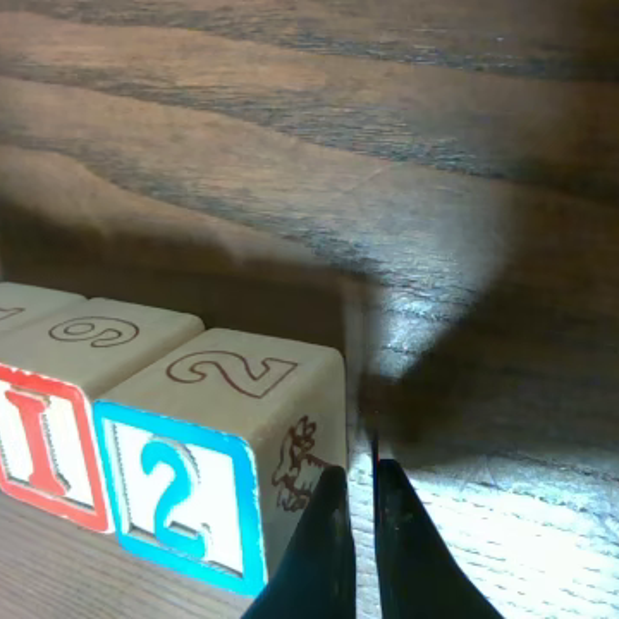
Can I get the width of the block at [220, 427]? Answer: 35 mm
